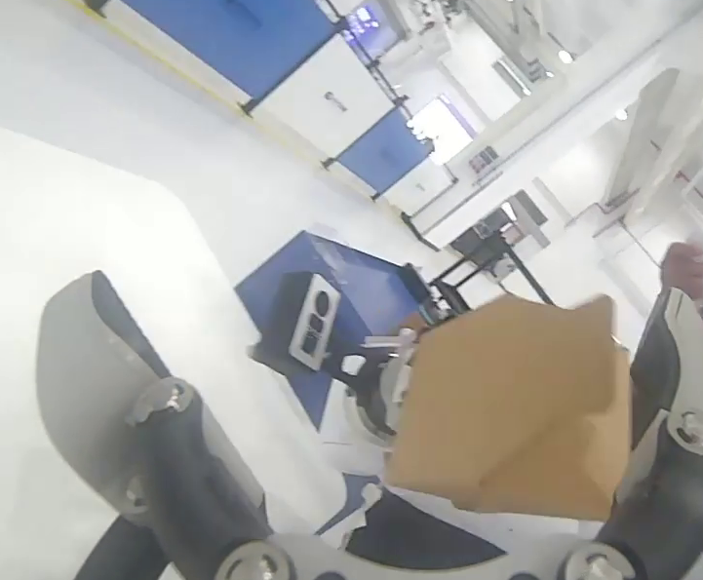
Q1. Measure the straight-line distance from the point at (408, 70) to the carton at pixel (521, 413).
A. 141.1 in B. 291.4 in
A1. B

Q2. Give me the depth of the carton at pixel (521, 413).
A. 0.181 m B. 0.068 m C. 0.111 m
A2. A

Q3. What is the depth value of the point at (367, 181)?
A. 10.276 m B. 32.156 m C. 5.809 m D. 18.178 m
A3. C

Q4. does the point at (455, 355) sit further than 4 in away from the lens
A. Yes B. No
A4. A

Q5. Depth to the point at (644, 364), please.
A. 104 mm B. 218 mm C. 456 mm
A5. A

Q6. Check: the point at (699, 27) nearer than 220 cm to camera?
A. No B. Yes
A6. A

